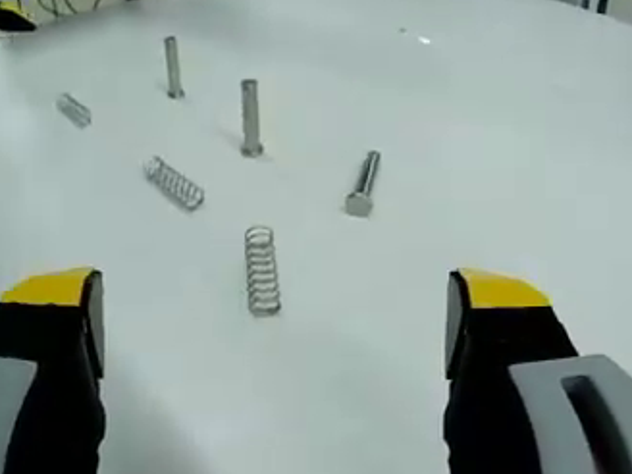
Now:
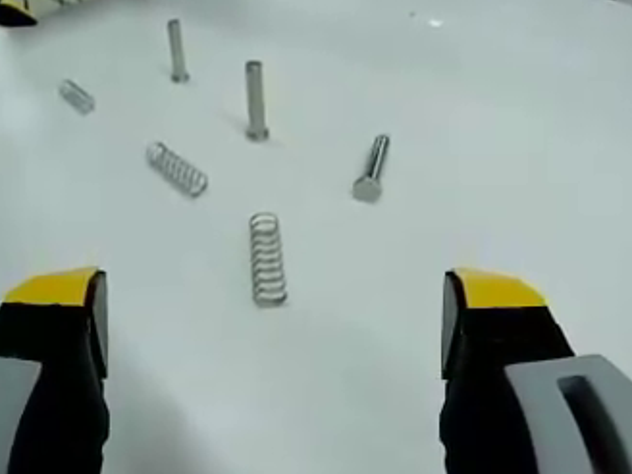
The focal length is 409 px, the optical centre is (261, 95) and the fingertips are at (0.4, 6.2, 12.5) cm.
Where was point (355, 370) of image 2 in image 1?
[348, 380]
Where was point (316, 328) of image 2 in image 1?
[310, 338]
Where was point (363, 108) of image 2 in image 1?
[355, 124]
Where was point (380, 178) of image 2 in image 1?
[371, 193]
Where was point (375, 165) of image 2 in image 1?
[366, 180]
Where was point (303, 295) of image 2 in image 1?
[297, 307]
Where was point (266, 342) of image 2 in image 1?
[260, 352]
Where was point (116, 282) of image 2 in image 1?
[113, 293]
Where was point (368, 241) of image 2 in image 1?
[361, 254]
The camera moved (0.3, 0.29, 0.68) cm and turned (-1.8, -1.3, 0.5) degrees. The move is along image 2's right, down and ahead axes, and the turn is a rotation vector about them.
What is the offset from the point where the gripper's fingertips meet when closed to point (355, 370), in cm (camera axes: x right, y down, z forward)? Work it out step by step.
Same point in image 1: (348, 380)
Lens distortion: too large to triangulate
Depth ≈ 13.8 cm
Right of the camera ≈ 3.9 cm
Down from the camera ≈ 11.4 cm
From the fingertips = (right, down, depth) − fingertips = (3.9, 11.4, 13.8) − (0.4, 6.2, 12.5) = (3.5, 5.2, 1.3) cm
Between the fingers? no
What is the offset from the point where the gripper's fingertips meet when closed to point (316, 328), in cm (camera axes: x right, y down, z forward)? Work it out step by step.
Same point in image 1: (310, 338)
Lens distortion: too large to triangulate
Depth ≈ 16.0 cm
Right of the camera ≈ 2.5 cm
Down from the camera ≈ 10.4 cm
From the fingertips = (right, down, depth) − fingertips = (2.5, 10.4, 16.0) − (0.4, 6.2, 12.5) = (2.1, 4.2, 3.5) cm
Between the fingers? no
